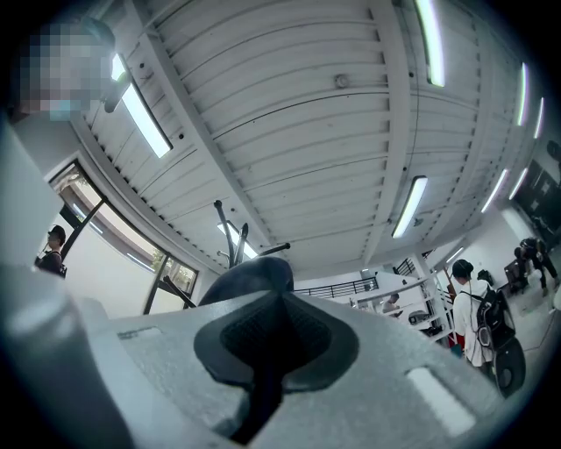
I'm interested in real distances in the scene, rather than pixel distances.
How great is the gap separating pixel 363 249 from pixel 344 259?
0.531 meters

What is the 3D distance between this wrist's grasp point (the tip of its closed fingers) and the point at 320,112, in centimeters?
143.7

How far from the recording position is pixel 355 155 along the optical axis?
1.251 meters

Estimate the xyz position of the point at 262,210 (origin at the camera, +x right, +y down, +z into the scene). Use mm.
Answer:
(-313, -241, 1882)

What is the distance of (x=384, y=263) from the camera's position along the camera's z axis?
2768 millimetres

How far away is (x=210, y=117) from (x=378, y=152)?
179.9 cm

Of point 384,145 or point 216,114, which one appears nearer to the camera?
point 216,114

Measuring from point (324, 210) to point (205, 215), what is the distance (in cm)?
184.4

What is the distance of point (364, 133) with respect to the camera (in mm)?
1066

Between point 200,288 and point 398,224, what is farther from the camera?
point 200,288

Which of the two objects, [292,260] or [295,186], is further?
[292,260]

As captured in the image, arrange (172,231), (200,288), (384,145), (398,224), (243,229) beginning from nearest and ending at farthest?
1. (243,229)
2. (384,145)
3. (398,224)
4. (172,231)
5. (200,288)

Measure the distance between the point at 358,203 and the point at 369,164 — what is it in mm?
604

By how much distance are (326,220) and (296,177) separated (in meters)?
0.891

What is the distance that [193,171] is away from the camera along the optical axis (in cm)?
136.1

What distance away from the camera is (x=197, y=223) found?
2.050 metres

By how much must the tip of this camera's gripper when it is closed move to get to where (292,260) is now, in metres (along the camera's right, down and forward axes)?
(0.194, 0.694, 2.874)

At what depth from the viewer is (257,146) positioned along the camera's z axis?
1211 millimetres

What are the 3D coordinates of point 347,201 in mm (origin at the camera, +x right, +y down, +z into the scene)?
(888, -369, 1729)

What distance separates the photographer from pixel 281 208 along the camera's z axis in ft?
6.065

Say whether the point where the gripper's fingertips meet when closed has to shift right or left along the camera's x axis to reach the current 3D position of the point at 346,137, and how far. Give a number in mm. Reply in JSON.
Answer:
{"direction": "right", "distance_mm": 641}

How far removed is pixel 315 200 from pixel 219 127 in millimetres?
1406

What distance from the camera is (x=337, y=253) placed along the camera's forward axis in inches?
110.34

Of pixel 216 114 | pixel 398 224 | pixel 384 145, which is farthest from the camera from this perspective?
pixel 398 224

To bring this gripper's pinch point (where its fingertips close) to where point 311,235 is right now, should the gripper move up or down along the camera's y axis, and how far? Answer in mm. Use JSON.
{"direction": "down", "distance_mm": 88}

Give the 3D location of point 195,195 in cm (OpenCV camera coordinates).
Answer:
(-124.3, -44.5, 163.3)

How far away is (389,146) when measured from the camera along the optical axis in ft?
3.645
